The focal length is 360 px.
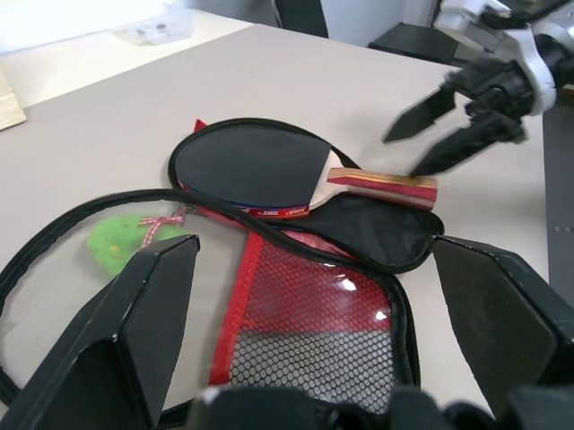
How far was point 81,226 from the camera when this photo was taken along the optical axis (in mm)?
288

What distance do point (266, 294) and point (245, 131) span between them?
0.752 ft

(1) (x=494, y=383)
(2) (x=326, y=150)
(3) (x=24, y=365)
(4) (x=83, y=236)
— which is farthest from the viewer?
(2) (x=326, y=150)

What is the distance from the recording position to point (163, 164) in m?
0.37

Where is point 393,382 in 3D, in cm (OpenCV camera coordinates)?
(6.2, 9.6, 20.3)

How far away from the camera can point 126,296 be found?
6.5 cm

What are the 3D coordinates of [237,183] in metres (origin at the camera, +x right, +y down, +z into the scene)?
(-0.046, -0.031, 0.327)

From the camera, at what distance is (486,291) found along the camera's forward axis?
0.08 meters

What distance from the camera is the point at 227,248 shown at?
27.8 centimetres

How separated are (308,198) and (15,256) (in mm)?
230

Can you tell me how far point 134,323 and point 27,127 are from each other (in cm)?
46.6

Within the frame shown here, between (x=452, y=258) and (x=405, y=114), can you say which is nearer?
(x=452, y=258)

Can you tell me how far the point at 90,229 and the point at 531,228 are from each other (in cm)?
38.0

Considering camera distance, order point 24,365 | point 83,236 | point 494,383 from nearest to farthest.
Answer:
point 494,383 → point 24,365 → point 83,236

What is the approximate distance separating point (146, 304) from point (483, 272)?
71 mm

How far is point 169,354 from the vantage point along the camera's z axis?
78mm

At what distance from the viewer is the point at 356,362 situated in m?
0.21

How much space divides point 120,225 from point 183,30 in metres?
0.61

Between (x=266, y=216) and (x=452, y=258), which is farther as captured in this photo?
(x=266, y=216)

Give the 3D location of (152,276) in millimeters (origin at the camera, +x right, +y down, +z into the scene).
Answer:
(-27, 12, 71)

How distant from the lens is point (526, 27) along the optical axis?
0.851 feet

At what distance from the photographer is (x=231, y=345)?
212 mm
